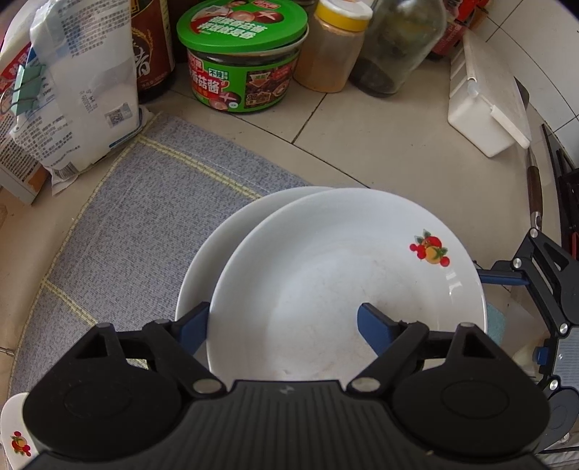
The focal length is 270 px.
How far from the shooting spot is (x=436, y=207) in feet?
0.762

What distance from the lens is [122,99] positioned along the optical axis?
0.152m

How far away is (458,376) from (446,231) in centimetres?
12.0

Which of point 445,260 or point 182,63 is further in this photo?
point 182,63

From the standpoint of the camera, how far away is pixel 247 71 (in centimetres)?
16.7

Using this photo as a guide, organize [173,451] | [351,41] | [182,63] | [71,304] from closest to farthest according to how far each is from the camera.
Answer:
[173,451] → [71,304] → [351,41] → [182,63]

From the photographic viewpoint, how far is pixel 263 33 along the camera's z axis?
0.146 metres

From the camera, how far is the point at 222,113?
0.215 metres

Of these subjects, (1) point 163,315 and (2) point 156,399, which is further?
(1) point 163,315

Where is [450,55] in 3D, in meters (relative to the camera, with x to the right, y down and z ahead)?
(0.294, -0.336, 0.328)

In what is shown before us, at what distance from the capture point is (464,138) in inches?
10.82

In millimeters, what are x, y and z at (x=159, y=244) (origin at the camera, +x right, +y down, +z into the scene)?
(-91, 2, 176)

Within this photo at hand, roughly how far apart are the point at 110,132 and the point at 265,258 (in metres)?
0.157

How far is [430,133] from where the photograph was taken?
26.0 centimetres

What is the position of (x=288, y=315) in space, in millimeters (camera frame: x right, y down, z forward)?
(1, 43, 152)

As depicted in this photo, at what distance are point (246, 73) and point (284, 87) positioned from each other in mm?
51

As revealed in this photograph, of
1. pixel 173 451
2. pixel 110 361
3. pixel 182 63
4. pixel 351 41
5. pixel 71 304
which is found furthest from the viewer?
pixel 182 63

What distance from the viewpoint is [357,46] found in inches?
7.47

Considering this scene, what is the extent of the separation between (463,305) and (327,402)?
146 millimetres

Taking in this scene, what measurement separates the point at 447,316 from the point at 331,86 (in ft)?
0.759

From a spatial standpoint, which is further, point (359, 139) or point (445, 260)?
point (359, 139)

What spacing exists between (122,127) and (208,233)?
0.368 feet

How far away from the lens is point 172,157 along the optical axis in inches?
7.67
